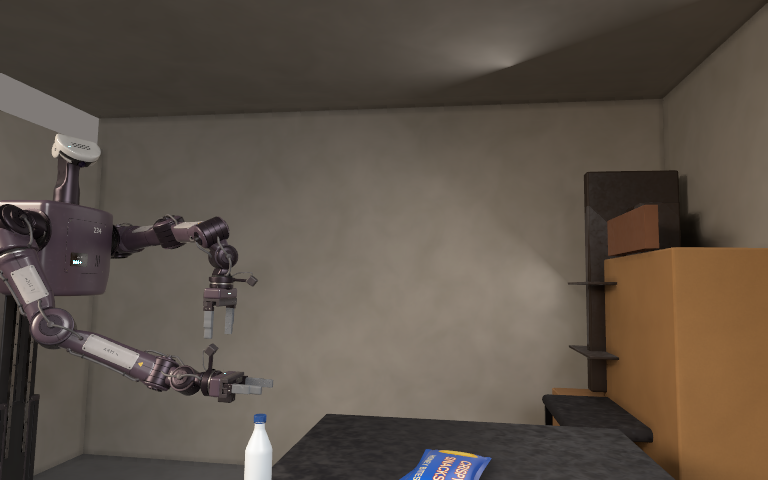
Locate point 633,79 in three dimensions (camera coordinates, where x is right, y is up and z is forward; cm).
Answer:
(152.0, 97.8, 310.1)

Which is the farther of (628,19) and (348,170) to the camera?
(348,170)

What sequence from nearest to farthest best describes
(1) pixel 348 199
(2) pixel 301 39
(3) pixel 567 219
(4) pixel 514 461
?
(4) pixel 514 461 → (2) pixel 301 39 → (3) pixel 567 219 → (1) pixel 348 199

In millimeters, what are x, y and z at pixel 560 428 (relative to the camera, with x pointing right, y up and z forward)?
(680, -726, 1961)

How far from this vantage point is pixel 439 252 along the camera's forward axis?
3.530 metres

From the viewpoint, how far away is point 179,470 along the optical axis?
136.58 inches

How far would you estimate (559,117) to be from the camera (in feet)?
11.466

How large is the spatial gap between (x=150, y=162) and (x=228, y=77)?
46.68 inches

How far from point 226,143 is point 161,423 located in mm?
2112

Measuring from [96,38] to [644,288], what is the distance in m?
3.023

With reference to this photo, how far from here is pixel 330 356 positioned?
3574 millimetres

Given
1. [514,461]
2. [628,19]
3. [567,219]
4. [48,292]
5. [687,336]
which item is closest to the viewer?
[48,292]

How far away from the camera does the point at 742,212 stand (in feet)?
8.024

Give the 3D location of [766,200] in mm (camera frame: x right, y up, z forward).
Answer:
(1694, 175, 2255)

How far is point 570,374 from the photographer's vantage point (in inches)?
131.35

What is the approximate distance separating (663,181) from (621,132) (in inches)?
22.84

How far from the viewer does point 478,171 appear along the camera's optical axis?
3.541 metres

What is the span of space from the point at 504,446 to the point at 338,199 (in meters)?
2.299

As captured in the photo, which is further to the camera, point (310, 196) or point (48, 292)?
point (310, 196)

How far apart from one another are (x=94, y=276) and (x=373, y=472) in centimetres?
103.1

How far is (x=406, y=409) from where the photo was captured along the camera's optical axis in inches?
136.49

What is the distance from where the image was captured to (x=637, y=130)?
3.413m

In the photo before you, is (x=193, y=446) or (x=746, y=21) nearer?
(x=746, y=21)
